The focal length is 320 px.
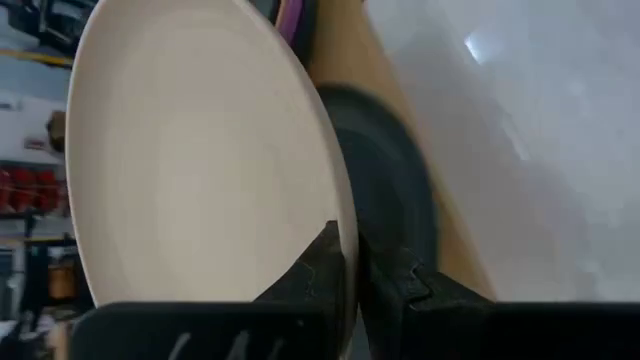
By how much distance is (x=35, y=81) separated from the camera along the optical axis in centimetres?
414.1

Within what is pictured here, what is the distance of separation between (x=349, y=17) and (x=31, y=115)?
18.377 ft

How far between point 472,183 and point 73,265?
2.638m

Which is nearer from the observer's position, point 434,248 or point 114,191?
point 434,248

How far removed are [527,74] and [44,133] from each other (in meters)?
5.697

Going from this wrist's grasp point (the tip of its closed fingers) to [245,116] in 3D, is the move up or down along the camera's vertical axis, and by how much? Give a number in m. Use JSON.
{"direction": "up", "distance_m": 0.049}

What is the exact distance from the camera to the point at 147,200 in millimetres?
191

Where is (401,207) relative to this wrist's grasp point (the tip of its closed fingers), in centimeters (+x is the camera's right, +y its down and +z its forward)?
(3.5, -0.5, 7.5)

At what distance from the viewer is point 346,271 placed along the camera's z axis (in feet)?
0.274

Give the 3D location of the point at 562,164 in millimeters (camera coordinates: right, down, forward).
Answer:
(188, -15, 251)

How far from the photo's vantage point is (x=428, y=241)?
17.2 centimetres

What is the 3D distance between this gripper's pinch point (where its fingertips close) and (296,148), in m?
0.042

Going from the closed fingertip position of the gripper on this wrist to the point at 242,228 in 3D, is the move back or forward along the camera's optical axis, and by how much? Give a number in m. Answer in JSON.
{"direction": "forward", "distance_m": 0.046}

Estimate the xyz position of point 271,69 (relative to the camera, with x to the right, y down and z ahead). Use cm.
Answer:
(-2.0, -4.4, 12.4)

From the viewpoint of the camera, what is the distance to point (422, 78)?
33.7cm

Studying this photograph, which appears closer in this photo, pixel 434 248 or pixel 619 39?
pixel 434 248

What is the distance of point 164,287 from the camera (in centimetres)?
18.8

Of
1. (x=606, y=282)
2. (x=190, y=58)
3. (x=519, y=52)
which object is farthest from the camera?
(x=519, y=52)

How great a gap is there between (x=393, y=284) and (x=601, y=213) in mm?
254

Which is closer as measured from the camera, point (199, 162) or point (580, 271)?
point (199, 162)

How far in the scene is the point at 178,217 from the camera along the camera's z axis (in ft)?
0.599

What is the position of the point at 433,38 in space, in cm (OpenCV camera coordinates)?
(11.4, -14.9, 33.0)

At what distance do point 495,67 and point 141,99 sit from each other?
284 millimetres

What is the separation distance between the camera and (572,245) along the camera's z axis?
24.5 centimetres

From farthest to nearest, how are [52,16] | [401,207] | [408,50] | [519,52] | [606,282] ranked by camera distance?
[52,16]
[408,50]
[519,52]
[606,282]
[401,207]

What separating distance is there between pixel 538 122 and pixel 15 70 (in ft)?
18.525

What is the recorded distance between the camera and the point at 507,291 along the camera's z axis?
27.4cm
